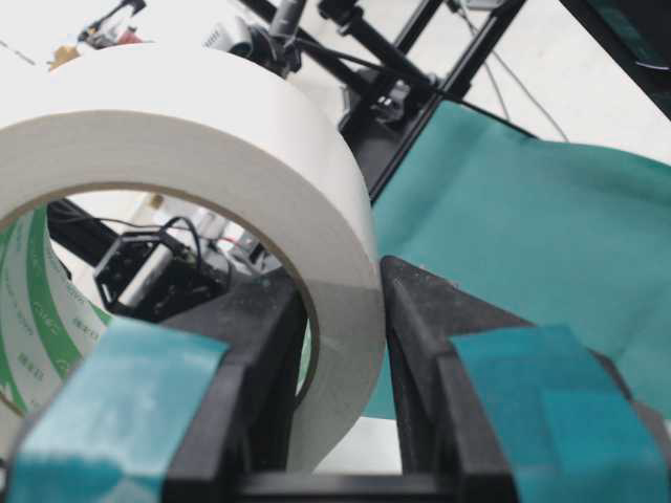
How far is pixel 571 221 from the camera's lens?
0.355 m

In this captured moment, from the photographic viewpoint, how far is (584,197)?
0.355 metres

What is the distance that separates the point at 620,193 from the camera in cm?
34.7

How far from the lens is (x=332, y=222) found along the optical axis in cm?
12.3

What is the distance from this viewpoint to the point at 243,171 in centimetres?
11.6

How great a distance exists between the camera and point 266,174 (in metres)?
0.116
